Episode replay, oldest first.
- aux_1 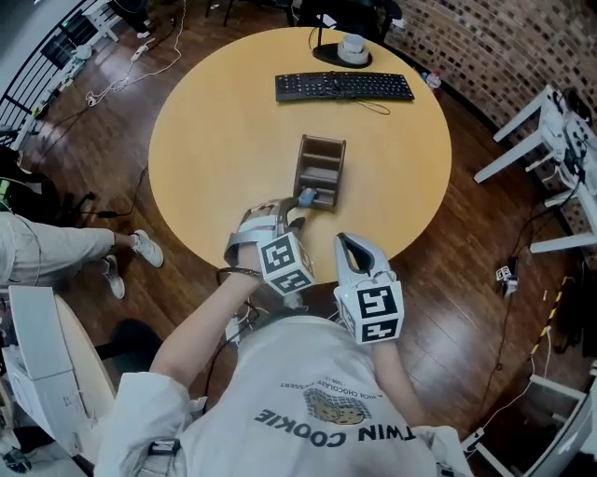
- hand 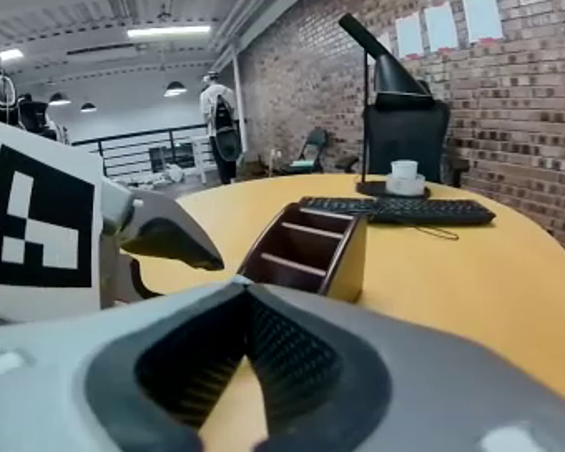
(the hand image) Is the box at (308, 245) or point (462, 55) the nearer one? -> The box at (308, 245) is nearer the lens.
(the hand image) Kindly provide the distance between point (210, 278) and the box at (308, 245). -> They're about 7.3 inches apart.
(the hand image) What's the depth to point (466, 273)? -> Approximately 14.4 inches.
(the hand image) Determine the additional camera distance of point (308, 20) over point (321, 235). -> 75.6 inches, approximately.
